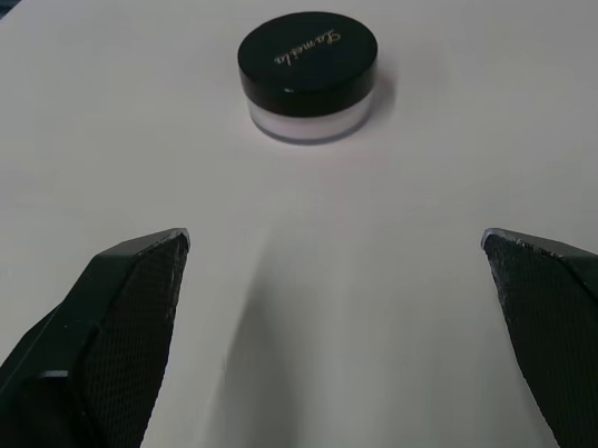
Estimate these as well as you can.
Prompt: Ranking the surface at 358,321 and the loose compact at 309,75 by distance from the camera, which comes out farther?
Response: loose compact at 309,75

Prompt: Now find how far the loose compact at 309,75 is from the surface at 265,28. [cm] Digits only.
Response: 3.5

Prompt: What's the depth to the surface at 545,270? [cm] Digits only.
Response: 7.8

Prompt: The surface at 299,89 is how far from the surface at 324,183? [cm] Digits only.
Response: 3.5

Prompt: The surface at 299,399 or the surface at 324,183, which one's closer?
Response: surface at 299,399

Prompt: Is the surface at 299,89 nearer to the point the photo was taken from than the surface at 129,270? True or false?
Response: False.

